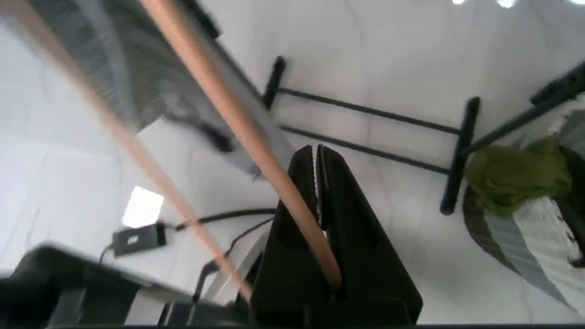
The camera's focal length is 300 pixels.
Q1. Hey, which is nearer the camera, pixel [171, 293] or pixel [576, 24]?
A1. pixel [171, 293]

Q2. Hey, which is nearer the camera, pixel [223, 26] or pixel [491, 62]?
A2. pixel [491, 62]

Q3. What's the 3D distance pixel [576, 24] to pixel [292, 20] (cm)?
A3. 98.4

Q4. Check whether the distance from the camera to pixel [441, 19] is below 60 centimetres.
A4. no

